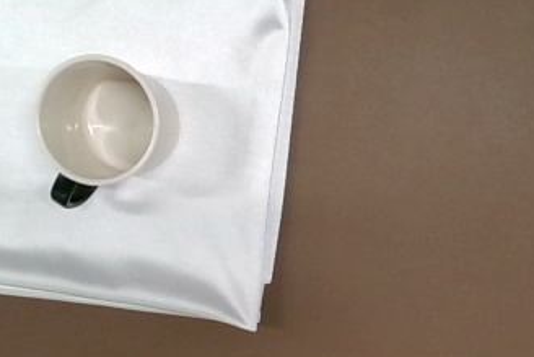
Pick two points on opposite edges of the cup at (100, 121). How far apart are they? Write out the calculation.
True size ≈ 10.2 cm
Edges: (100, 56), (100, 185)
Size in pixels = 185 - 56 = 129 px
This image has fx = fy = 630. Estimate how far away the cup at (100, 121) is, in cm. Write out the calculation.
Distance = focal length * true size / size in pixels = 630 * 10.2 / 129 = 49.8 cm
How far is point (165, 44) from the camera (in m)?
0.53
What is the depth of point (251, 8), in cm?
52.0
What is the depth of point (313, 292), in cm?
56.4
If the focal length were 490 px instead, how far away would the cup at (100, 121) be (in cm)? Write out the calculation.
Distance = focal length * true size / size in pixels = 490 * 10.2 / 129 = 38.7 cm
